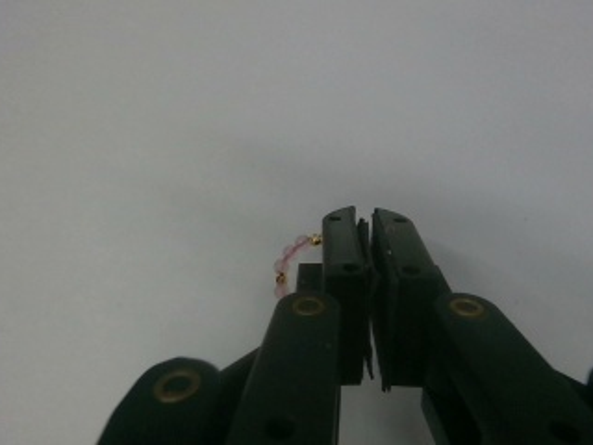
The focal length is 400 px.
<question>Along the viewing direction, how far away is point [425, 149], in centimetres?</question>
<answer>14.9cm</answer>
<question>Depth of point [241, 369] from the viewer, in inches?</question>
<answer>2.6in</answer>
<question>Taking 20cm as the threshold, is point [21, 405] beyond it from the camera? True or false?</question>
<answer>false</answer>
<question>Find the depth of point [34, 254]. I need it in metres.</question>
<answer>0.146m</answer>
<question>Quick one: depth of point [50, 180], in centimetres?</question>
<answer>15.9cm</answer>
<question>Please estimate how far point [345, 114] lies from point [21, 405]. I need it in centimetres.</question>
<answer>14.5cm</answer>
